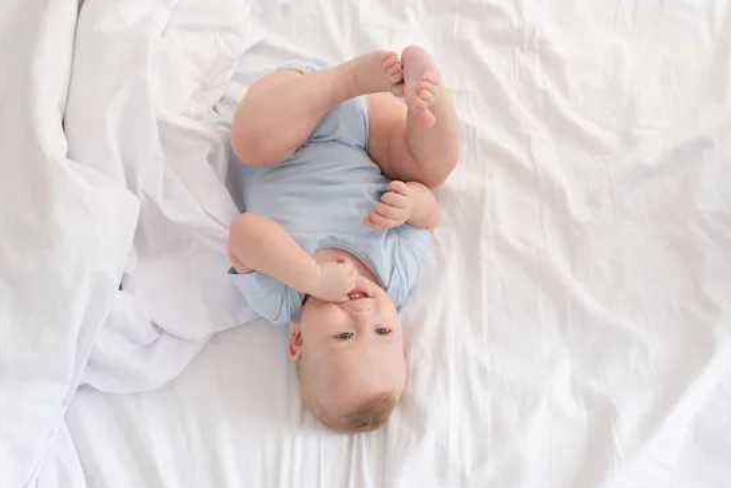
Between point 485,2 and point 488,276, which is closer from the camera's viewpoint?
point 488,276

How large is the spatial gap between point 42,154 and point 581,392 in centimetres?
66

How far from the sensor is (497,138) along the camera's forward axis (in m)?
1.05

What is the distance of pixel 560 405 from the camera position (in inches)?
33.7

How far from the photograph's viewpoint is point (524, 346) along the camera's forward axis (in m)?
0.90

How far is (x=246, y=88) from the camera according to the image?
3.59ft

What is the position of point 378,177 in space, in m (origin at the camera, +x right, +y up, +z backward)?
(0.02, 0.09, -1.03)

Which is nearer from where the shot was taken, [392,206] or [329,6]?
[392,206]

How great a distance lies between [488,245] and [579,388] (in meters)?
0.22

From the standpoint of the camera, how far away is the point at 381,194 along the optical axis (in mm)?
1011

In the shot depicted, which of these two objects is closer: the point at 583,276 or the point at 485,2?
the point at 583,276

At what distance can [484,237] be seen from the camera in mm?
986

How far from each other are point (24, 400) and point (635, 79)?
0.89 meters

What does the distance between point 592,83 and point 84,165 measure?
27.5 inches

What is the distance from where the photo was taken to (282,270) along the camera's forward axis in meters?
0.89

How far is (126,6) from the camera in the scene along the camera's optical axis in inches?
39.0

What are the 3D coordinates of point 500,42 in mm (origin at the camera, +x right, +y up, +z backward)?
(204, 305, -1134)

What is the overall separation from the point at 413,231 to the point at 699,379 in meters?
0.38

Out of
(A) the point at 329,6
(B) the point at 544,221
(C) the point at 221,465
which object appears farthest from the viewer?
(A) the point at 329,6

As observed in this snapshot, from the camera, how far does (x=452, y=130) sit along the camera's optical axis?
0.96m

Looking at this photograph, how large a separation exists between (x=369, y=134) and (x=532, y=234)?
265 mm

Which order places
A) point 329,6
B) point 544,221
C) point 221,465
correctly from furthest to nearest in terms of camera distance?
point 329,6, point 544,221, point 221,465

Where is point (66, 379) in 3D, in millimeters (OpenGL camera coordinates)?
(-322, -145, -817)
